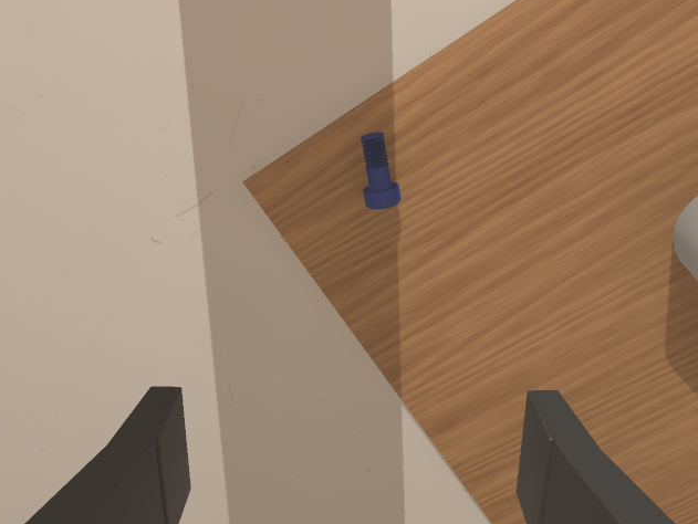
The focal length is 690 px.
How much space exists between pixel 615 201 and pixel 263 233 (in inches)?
6.10

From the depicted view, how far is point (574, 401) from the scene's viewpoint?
338 millimetres

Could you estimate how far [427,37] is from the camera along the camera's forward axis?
28.1 cm

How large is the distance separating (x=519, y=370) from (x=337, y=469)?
0.349 feet

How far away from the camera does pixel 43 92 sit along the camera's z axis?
292mm

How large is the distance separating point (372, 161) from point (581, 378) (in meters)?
0.149

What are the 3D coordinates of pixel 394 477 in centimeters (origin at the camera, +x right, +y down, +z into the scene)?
(2.4, 11.2, 35.9)

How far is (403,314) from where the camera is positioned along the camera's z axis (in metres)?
0.323

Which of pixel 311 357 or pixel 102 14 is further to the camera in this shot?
pixel 311 357

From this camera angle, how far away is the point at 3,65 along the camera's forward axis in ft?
0.946

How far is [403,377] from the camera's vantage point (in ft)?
1.100

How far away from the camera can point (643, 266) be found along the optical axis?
0.312m

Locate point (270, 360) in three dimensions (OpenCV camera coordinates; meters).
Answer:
(-0.038, 0.048, 0.335)

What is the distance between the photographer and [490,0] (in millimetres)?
275

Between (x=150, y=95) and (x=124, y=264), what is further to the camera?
(x=124, y=264)

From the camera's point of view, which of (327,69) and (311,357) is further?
(311,357)

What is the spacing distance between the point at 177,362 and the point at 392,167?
14.0 centimetres
